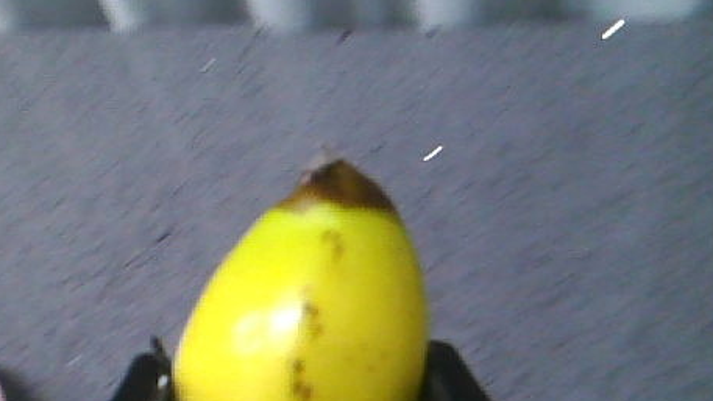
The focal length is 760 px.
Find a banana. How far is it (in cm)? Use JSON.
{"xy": [298, 365], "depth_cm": 8.9}
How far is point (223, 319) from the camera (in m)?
0.098
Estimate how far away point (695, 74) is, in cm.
43.6
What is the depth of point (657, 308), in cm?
34.4
